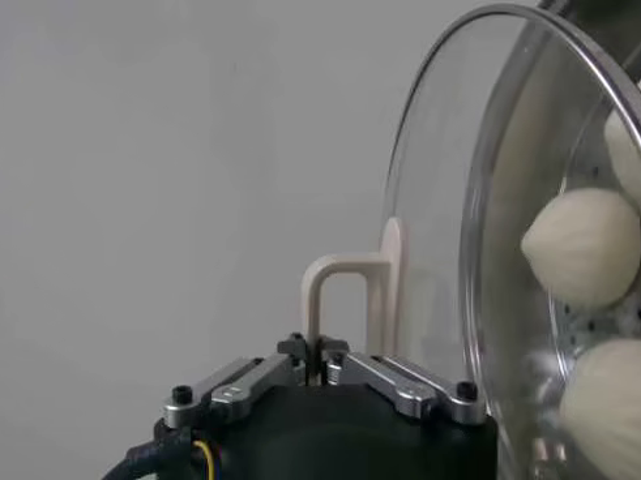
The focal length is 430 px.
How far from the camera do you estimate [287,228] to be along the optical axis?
0.535 meters

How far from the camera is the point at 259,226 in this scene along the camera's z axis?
0.534 m

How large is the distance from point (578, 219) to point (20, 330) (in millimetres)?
624

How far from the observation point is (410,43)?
52.6 cm

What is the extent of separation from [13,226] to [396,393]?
57.0 cm

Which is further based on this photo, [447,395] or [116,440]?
[116,440]

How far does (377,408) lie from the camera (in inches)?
6.28

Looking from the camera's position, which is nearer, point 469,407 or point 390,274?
point 469,407

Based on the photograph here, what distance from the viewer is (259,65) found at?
0.526 metres

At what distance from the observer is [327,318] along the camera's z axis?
544mm

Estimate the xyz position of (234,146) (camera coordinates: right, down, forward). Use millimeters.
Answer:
(-107, -115, 529)

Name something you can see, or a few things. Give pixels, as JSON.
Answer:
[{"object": "lid", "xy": [441, 235]}]

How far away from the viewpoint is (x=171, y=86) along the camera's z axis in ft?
1.724

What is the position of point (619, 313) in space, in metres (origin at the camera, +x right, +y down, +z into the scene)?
(0.192, 0.048, 0.292)

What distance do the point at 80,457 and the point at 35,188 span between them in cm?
35.7

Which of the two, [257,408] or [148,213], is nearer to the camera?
[257,408]

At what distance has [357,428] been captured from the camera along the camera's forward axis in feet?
0.460

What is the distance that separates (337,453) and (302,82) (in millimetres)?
474
